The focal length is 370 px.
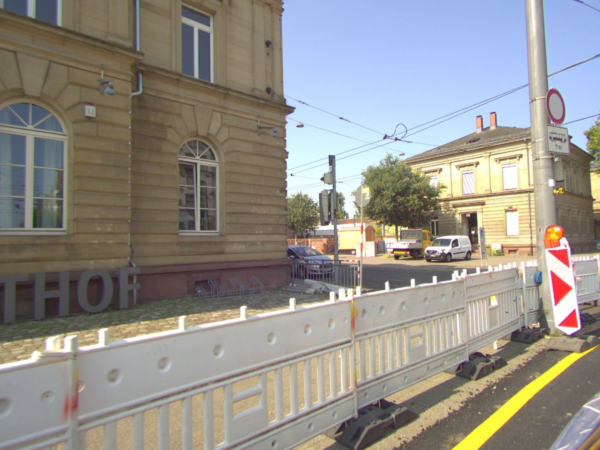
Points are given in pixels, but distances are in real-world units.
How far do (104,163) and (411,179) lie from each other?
28.0m

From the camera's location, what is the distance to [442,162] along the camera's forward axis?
122 ft

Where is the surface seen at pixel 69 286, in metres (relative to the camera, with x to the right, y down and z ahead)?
(-4.87, 1.25, 7.87)

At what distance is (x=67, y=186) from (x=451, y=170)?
34949 mm

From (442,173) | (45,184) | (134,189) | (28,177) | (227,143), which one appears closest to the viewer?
(28,177)

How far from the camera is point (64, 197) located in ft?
26.8

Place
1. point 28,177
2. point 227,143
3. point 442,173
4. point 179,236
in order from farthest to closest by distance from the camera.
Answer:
point 442,173, point 227,143, point 179,236, point 28,177

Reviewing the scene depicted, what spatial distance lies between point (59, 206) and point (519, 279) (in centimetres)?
934

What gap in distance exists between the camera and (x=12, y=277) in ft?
22.5

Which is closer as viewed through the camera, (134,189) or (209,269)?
(134,189)

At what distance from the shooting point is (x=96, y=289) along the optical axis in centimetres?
818

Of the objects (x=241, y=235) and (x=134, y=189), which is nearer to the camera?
(x=134, y=189)

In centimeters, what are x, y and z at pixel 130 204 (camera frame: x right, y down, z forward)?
(-406, -48, 893)

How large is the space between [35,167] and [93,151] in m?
1.16

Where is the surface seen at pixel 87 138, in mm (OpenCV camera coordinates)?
(-4722, -1852, 8246)

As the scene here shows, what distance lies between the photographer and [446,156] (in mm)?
36938

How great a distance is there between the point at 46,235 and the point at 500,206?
34.3 metres

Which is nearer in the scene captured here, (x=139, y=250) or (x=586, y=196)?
(x=139, y=250)

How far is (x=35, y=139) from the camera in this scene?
25.9ft

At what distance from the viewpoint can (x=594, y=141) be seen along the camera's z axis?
41.0 metres

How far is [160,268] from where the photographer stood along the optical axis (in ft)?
31.4

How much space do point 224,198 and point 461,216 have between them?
99.2 feet

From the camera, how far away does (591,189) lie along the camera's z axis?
3984 cm
